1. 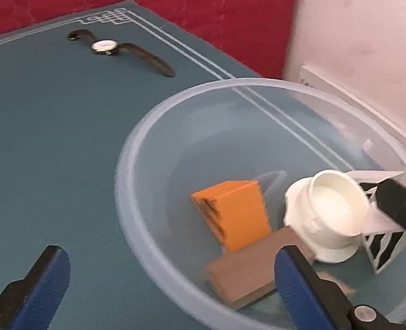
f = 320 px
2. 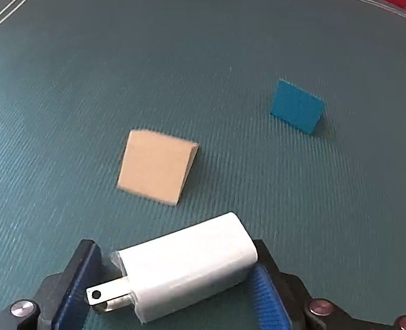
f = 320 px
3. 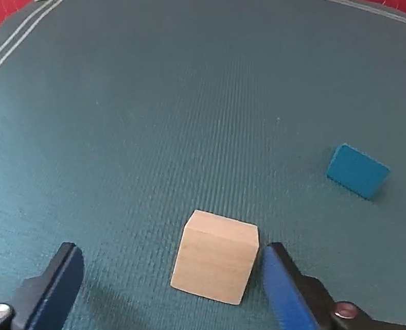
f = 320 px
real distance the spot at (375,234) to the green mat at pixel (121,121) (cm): 15.3
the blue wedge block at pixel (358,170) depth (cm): 14.9
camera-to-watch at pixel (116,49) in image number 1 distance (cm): 34.9
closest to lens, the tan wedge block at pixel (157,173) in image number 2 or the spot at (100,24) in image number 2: tan wedge block at pixel (157,173) in image number 2
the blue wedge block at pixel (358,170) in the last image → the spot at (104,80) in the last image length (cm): 16.8
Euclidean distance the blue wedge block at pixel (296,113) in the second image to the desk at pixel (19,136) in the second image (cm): 15.9
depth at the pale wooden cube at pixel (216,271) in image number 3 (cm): 11.6
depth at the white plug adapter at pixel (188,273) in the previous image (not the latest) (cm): 9.0
